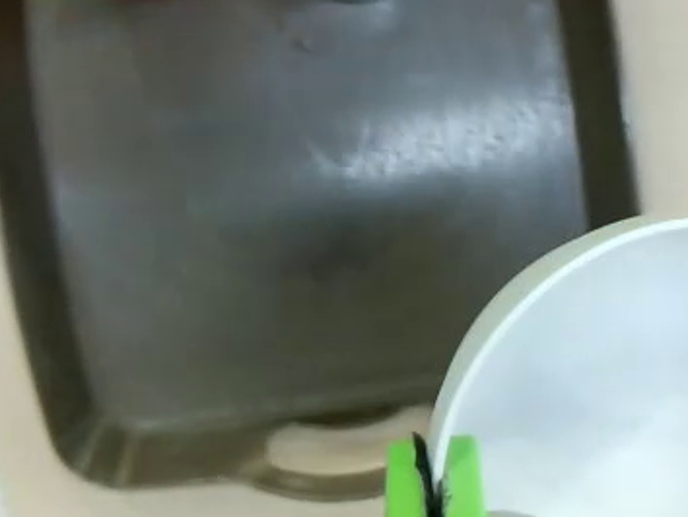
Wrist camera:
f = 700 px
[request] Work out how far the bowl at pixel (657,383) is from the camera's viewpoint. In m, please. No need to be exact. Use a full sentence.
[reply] The bowl at pixel (657,383) sits 0.15 m from the camera.
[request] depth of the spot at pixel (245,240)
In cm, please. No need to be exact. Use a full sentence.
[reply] The z-distance from the camera to the spot at pixel (245,240) is 32 cm.
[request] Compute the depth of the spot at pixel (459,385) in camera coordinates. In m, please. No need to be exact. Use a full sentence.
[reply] From where the picture was taken, the spot at pixel (459,385) is about 0.13 m away.
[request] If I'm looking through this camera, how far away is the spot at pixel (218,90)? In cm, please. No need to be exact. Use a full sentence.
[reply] In camera coordinates, the spot at pixel (218,90) has a depth of 30 cm.
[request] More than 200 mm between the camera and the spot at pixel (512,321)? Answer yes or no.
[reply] no
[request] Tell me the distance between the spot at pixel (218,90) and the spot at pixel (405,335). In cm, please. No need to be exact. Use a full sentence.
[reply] The distance of the spot at pixel (218,90) from the spot at pixel (405,335) is about 14 cm.
